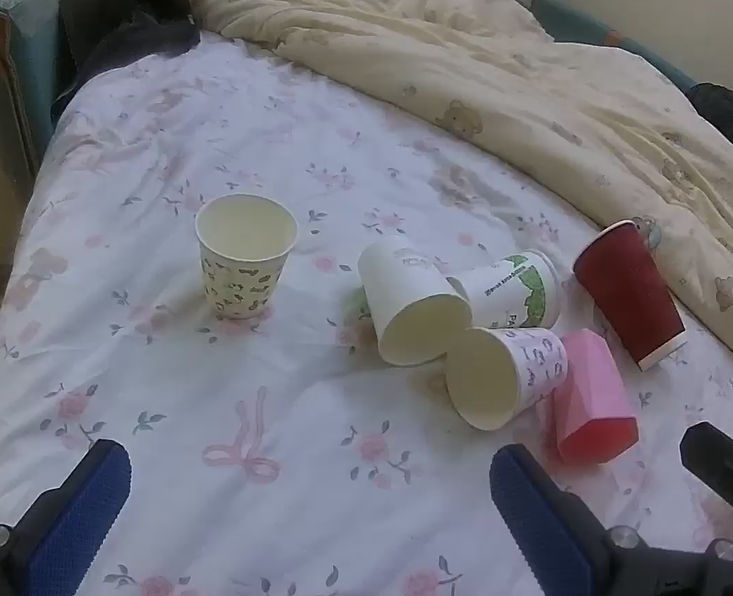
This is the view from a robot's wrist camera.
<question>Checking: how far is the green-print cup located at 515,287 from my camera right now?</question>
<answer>30.8 cm</answer>
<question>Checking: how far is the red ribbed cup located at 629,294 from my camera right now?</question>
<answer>34.7 cm</answer>
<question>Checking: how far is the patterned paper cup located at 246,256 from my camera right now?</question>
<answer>26.4 cm</answer>
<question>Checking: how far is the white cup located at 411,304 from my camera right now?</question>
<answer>26.7 cm</answer>
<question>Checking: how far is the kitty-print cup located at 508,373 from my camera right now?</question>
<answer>25.4 cm</answer>
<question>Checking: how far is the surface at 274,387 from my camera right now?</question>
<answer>27.3 cm</answer>
